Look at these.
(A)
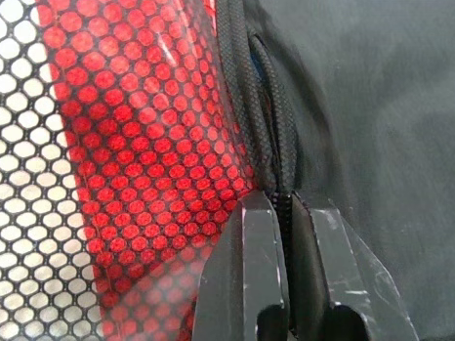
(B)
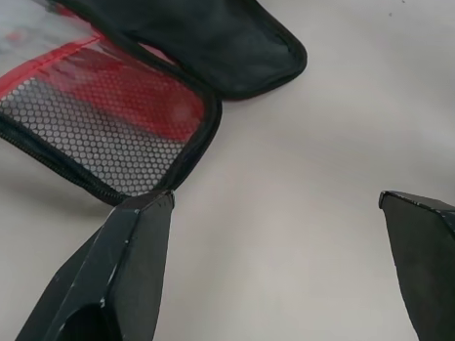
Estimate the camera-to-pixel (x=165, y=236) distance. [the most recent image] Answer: 4 inches
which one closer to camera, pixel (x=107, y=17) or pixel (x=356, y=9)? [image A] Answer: Pixel (x=107, y=17)
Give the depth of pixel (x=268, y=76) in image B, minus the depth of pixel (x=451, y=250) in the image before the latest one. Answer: 8 inches
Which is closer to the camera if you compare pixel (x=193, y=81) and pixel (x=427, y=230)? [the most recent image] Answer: Pixel (x=427, y=230)
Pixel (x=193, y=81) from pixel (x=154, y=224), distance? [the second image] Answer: 8 inches
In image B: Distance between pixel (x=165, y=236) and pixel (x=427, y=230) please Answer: 2 inches
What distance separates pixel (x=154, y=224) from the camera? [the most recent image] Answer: 3 inches
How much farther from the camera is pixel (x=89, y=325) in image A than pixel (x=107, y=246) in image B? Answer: 1 inch
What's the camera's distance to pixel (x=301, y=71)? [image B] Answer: 12 inches
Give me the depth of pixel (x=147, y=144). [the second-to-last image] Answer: 4 inches
